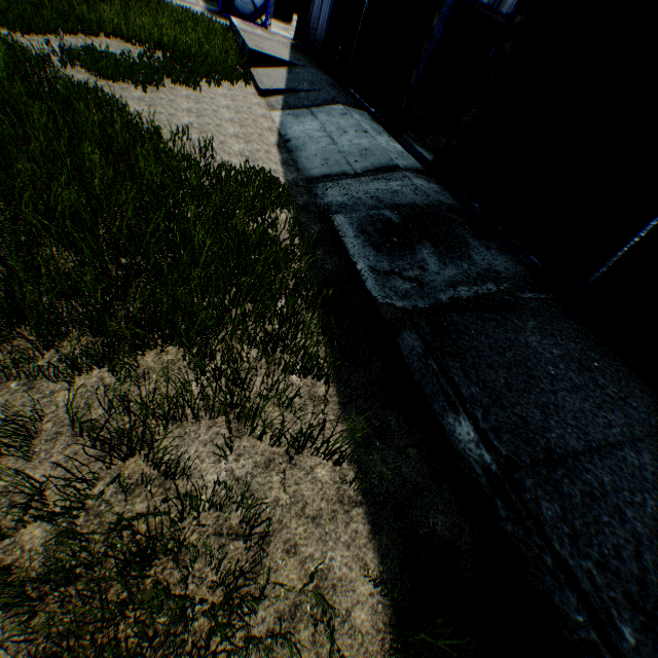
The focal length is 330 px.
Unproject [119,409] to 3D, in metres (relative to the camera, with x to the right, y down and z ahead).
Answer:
(-1.70, 0.65, 2.67)

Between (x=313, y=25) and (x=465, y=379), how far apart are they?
757 inches

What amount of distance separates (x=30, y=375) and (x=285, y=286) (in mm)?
2545

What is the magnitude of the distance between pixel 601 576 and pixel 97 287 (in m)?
4.55

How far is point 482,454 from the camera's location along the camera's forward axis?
2951 millimetres

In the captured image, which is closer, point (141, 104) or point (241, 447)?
point (241, 447)

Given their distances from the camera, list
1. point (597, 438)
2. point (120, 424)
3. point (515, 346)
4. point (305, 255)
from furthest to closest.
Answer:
point (305, 255), point (515, 346), point (597, 438), point (120, 424)

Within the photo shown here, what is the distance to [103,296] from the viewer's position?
126 inches

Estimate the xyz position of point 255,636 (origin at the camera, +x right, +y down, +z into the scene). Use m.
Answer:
(-0.41, 1.74, 1.86)

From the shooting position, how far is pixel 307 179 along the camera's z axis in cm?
719

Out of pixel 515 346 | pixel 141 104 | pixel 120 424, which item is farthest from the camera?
pixel 141 104

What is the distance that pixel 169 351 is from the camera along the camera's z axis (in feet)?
10.8

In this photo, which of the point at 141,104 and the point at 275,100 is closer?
the point at 141,104

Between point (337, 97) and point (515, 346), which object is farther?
point (337, 97)

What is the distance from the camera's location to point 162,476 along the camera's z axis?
2510 millimetres

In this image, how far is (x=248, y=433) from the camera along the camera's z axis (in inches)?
116

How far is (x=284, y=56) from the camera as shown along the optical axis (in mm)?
13219

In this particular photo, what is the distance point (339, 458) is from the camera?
289cm

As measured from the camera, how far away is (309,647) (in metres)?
2.12

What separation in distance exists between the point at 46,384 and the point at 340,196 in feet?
18.7

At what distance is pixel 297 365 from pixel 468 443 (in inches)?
71.3

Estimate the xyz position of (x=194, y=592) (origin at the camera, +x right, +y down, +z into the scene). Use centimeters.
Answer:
(-87, 171, 213)

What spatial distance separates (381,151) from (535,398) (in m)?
6.94
